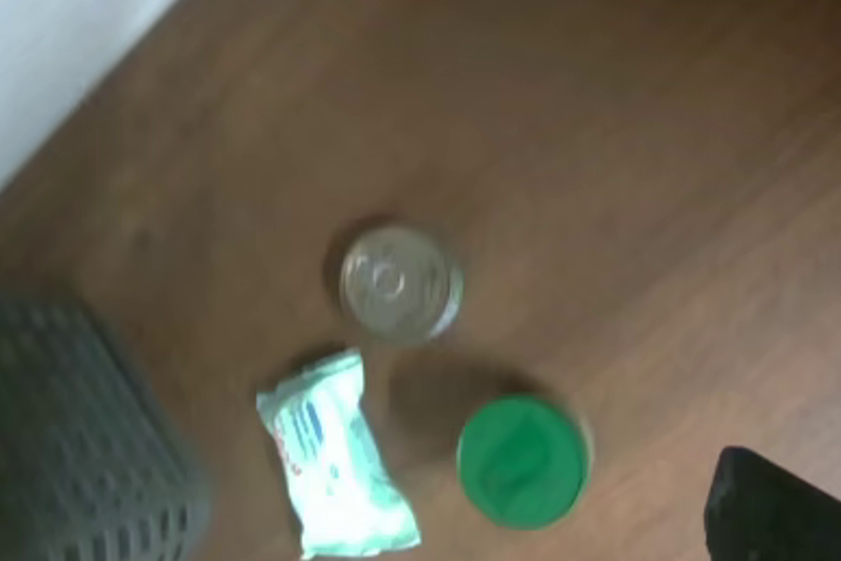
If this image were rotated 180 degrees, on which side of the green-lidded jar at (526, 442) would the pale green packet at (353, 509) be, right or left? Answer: Right.
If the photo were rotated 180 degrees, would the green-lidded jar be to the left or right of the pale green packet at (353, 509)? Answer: Left.
